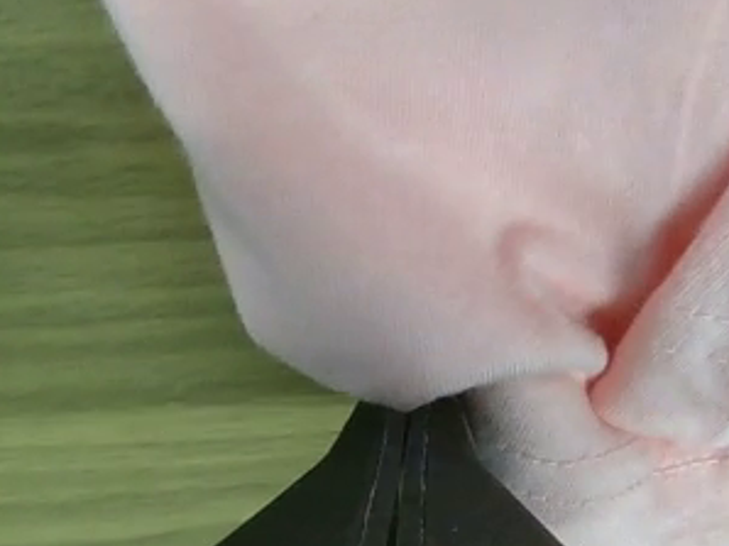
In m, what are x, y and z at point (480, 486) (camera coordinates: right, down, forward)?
(0.012, 0.022, 0.099)

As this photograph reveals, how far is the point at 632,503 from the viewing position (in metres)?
0.167

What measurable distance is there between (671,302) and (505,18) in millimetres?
55

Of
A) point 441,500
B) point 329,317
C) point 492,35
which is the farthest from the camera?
point 329,317

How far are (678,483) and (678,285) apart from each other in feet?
0.147

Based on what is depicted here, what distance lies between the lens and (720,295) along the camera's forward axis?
0.143 meters

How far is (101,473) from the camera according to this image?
162 mm

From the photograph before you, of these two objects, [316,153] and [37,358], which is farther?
[37,358]

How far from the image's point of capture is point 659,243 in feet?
0.459

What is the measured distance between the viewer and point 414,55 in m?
0.118

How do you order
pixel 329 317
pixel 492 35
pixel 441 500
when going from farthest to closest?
pixel 329 317 > pixel 492 35 > pixel 441 500

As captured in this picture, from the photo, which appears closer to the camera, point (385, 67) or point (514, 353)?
point (385, 67)

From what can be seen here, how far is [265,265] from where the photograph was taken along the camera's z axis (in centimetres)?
13.2

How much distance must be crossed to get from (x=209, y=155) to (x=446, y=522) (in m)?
0.056

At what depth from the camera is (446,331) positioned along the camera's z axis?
13.9 cm

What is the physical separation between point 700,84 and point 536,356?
1.89 inches

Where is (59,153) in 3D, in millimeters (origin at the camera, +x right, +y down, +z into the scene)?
(-37, -15, 122)

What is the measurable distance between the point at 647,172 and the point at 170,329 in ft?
0.236

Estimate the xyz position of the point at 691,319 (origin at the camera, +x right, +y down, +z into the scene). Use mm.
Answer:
(51, 7, 146)

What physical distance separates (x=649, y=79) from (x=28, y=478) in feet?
0.380

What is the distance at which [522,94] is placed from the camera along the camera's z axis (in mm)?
122

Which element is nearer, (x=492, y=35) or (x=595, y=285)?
(x=492, y=35)

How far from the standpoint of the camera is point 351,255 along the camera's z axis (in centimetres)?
13.1
